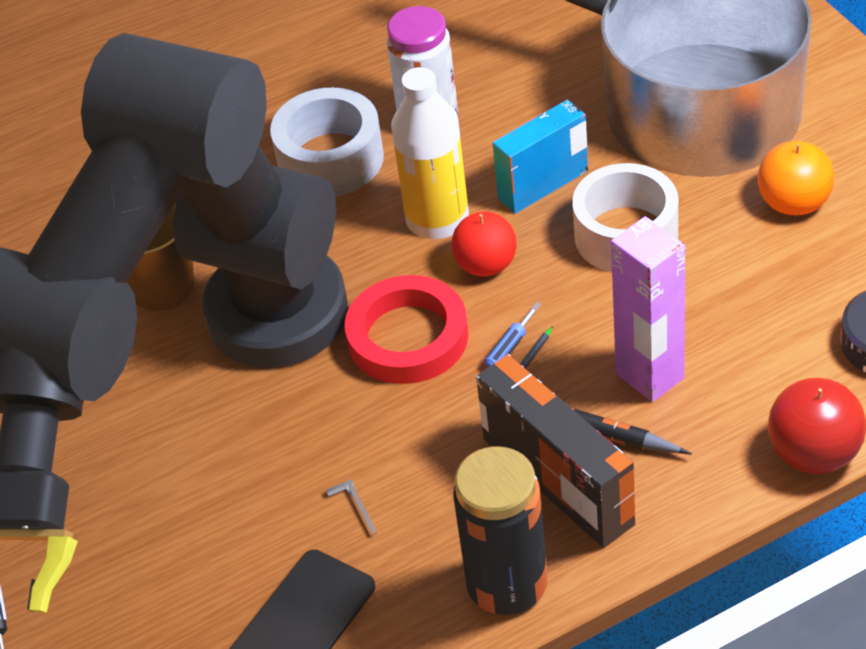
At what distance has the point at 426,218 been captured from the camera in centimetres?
181.9

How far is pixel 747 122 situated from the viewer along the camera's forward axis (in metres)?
1.810

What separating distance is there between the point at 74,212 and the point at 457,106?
0.560 metres

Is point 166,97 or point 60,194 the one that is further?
point 60,194

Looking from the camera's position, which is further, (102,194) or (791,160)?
(791,160)

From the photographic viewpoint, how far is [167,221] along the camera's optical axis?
181.3cm

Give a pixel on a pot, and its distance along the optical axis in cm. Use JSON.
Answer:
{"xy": [703, 61], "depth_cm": 196.3}

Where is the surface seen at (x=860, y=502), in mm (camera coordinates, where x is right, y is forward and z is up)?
(599, 2681, -250)

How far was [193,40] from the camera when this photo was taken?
2.069 metres

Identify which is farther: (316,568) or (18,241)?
(18,241)

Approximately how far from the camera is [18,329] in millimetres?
1470

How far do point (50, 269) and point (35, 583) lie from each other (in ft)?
0.791

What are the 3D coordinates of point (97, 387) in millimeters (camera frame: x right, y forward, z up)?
(-265, 1512, -50)

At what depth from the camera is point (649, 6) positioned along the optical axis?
1930 millimetres

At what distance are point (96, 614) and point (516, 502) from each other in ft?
1.273

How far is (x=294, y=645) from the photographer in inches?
60.79

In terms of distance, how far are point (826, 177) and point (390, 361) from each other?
442 millimetres

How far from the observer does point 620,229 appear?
1.758 metres
